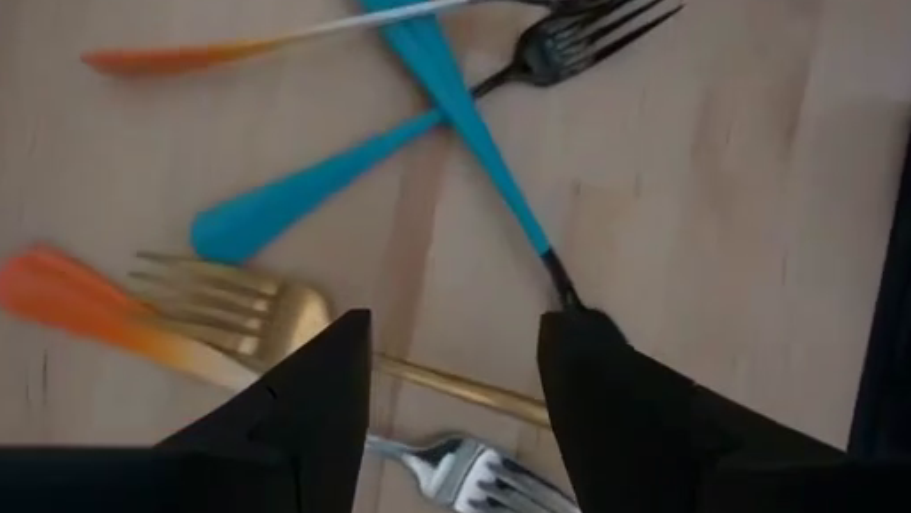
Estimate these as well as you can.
Panning which way, right or left, would be sensible if you want the gold fork at x=235, y=307 centred in the shot?
Left

If a vertical line swept across the image from right to left, which would it hit last: the dark fork at x=578, y=34 or the gold fork at x=235, y=307?
The gold fork

Scanning the photo bottom row first and moving up, which gets encountered later, the dark fork at x=578, y=34 or the gold fork at x=235, y=307?
The dark fork

Scanning the gripper left-to-right across the camera view, does it line up with the dark fork at x=578, y=34 after or before crossing where it is now?
After

